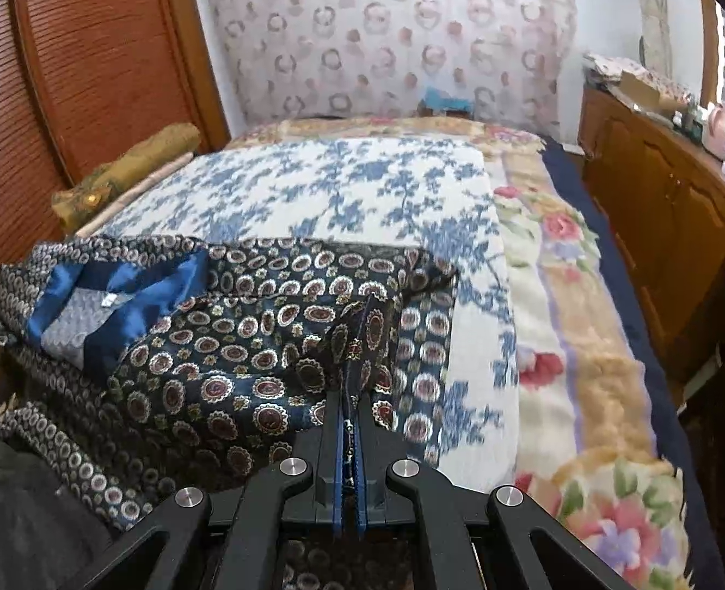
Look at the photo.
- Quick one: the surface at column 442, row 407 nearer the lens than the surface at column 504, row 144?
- Yes
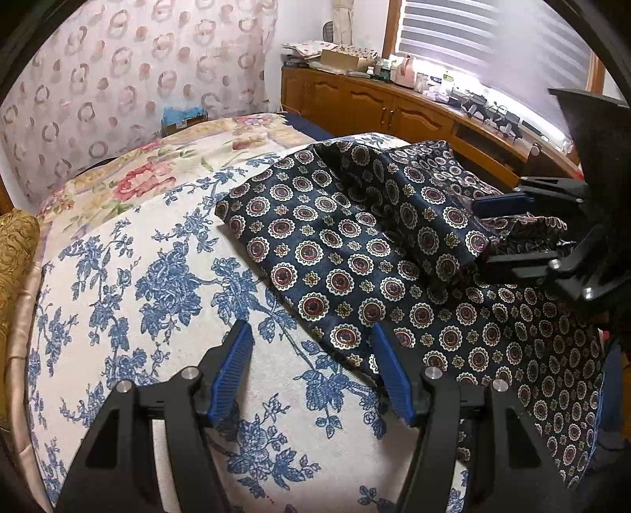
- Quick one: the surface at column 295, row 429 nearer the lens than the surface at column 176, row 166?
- Yes
